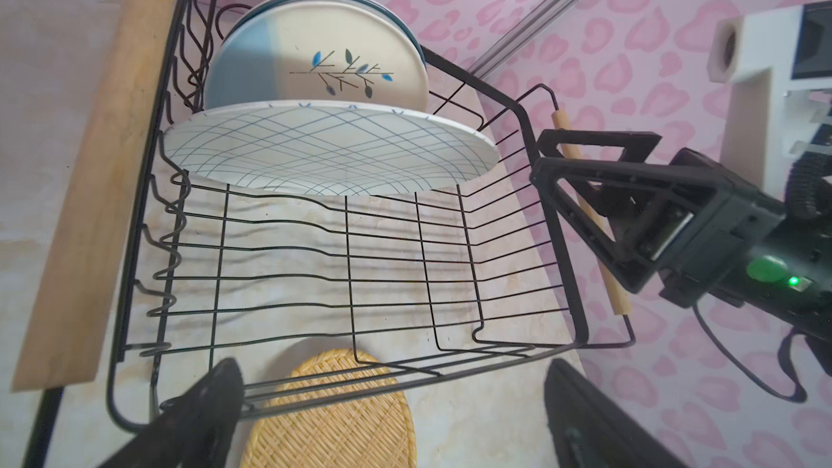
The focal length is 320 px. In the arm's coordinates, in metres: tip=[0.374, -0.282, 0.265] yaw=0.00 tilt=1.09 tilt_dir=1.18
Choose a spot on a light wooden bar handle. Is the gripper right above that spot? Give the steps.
Light wooden bar handle: pixel (68, 320)
Spot straight below the gripper: (213, 382)
Error right in the picture ~ -0.080 m
Error up in the picture ~ 0.016 m
Picture right, in the arm's axes = (cos(yaw), sin(yaw)) = (cos(0.00), sin(0.00)) = (1.000, 0.000)
Picture up, in the arm's axes = (-sin(yaw), cos(yaw)) = (0.000, 1.000)
Move = error right * picture right + error up * picture up = -0.080 * (1.000, 0.000) + 0.016 * (0.000, 1.000) = (-0.080, 0.016) m
Target = tip + move = (0.374, -0.282) + (-0.080, 0.016) = (0.294, -0.266) m
Length of the move = sqrt((-0.080)**2 + 0.016**2) = 0.082 m
Lined up (within 0.02 m)? 0.082 >= 0.02, so no
